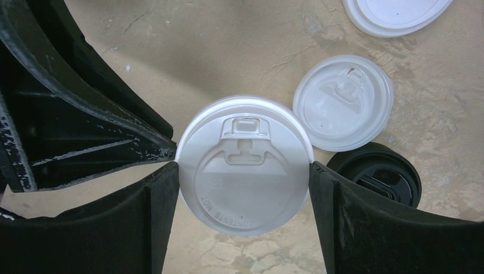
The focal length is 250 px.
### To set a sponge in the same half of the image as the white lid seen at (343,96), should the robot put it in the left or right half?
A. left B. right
B.

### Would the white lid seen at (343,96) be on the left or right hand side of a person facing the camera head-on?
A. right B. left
B.

